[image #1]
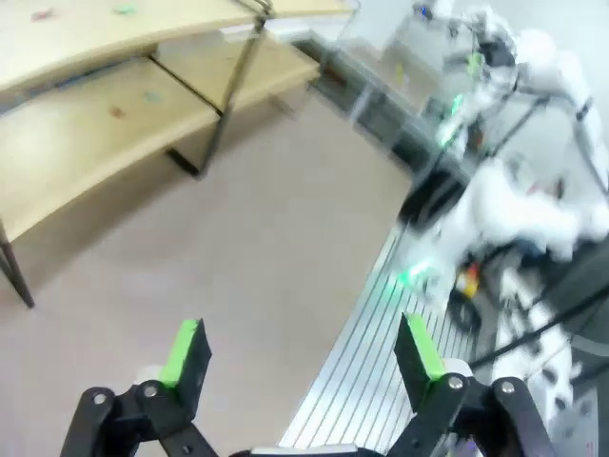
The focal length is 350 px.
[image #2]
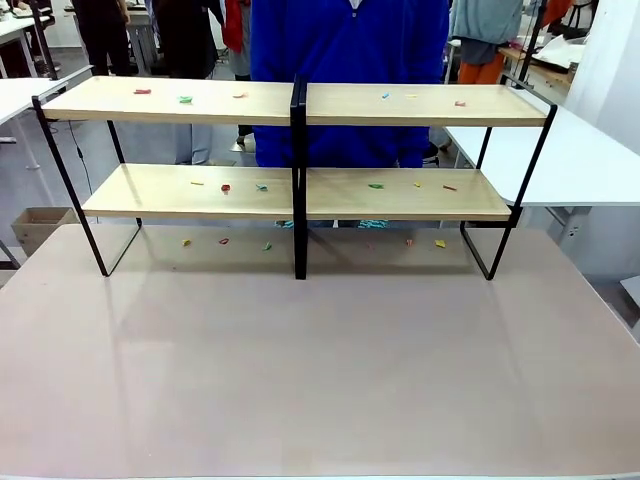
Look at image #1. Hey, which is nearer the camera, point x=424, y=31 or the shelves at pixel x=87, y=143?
the shelves at pixel x=87, y=143
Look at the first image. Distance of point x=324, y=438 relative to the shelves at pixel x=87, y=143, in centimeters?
68.6cm
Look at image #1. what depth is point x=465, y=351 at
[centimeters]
96.6cm
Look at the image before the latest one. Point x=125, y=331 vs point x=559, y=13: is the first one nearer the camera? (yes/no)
yes
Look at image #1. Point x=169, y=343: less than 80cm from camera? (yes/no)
yes
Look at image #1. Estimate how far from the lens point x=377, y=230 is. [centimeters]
84.4cm
